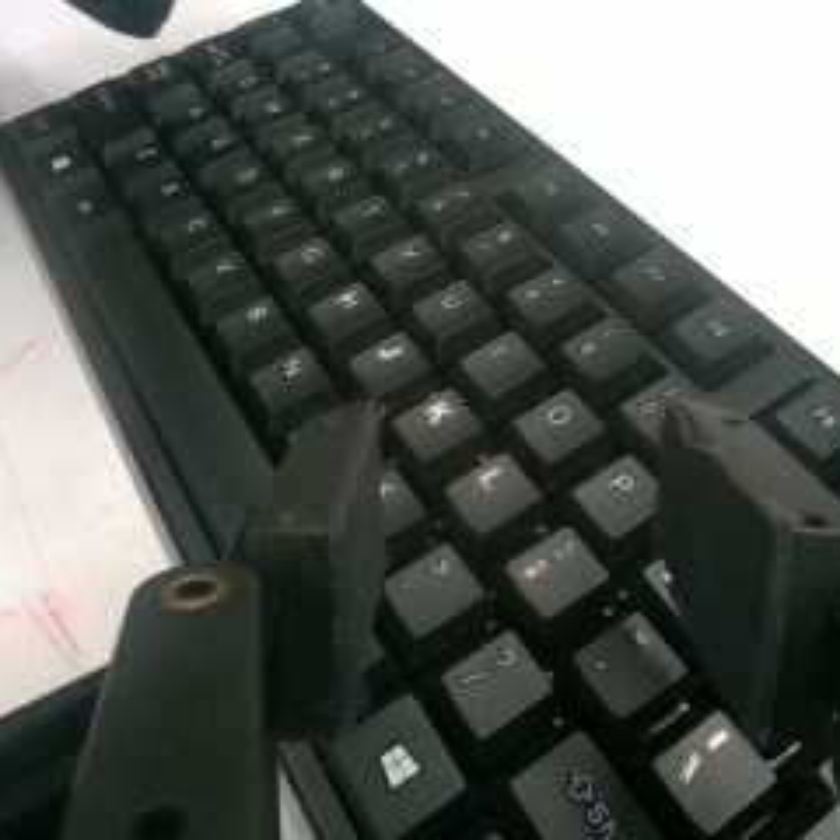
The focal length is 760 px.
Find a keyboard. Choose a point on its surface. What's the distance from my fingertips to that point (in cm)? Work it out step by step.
Where the fingertips would meet: at (514, 463), depth: about 11.2 cm
Keyboard: at (323, 243), depth: about 18.2 cm
Ahead = object depth - fingertip depth = 18.2 - 11.2 = 7.0 cm
Right of the fingertips: about -4.0 cm
Down from the fingertips: about -4.8 cm
Distance = sqrt(ahead^2 + right^2 + down^2) = sqrt(7.0^2 + (-4.0)^2 + (-4.8)^2) = 9.4 cm
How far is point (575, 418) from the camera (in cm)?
14.8
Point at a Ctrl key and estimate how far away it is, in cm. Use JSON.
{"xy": [572, 796], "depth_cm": 11.1}
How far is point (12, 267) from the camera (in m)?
0.214
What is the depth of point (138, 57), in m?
0.277
